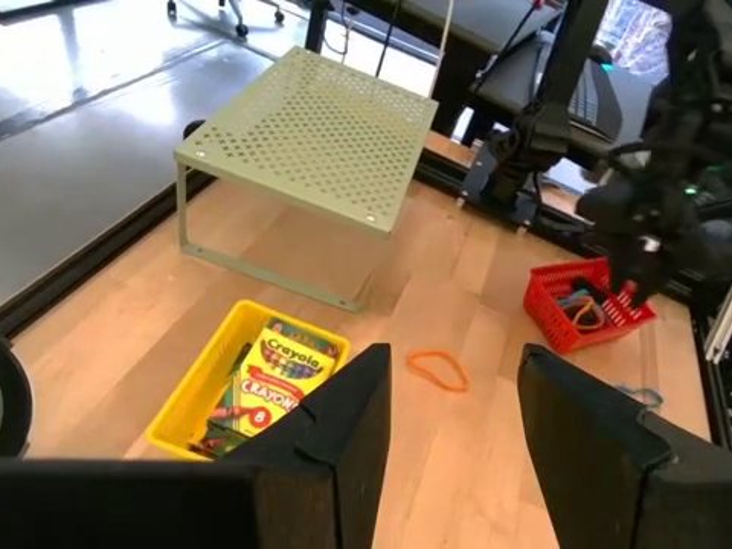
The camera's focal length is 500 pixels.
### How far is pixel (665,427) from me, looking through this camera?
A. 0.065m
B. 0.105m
A.

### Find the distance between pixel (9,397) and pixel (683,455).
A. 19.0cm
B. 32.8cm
B.

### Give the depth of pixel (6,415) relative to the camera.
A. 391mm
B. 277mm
B.

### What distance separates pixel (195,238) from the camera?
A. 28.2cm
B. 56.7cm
B.

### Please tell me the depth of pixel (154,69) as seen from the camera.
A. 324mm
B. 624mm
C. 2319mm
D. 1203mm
C.

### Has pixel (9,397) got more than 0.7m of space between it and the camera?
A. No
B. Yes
A.

